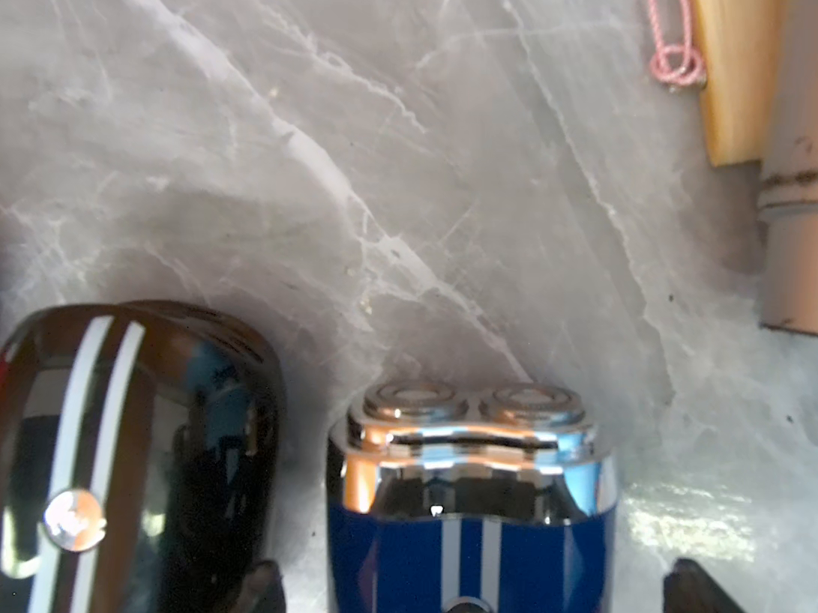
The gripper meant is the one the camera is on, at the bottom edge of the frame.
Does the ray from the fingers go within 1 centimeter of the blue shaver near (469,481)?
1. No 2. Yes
1.

